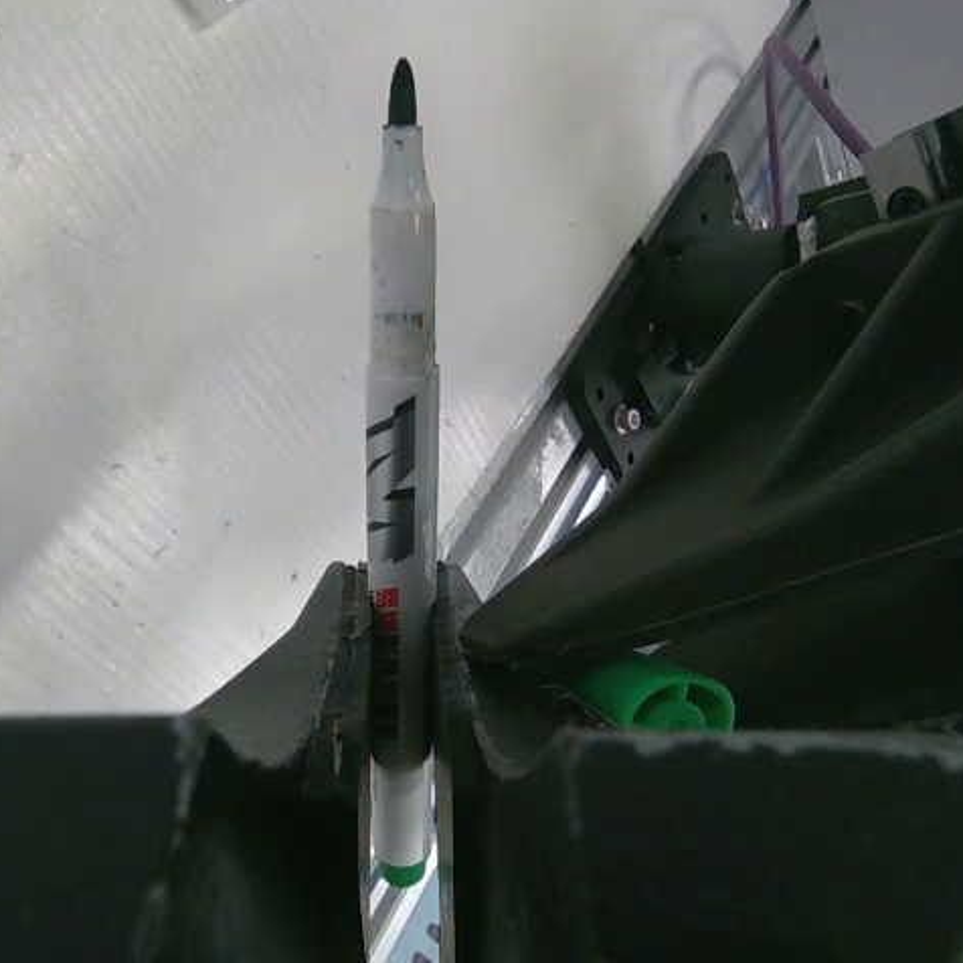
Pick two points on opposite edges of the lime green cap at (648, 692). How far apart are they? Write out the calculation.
True size ≈ 1.6 cm
Edges: (573, 691), (731, 695)
Size in the image = √((731 - 573)² + (695 - 691)²) = 158 px
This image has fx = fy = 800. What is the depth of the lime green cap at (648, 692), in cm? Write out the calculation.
Depth = focal length · true size / size in the image = 800 · 1.6 / 158 = 8.1 cm
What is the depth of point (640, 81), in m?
0.374
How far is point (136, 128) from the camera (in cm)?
20.0
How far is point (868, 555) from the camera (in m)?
0.075
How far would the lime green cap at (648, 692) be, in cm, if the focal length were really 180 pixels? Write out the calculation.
Depth = focal length · true size / size in the image = 180 · 1.6 / 158 = 1.8 cm
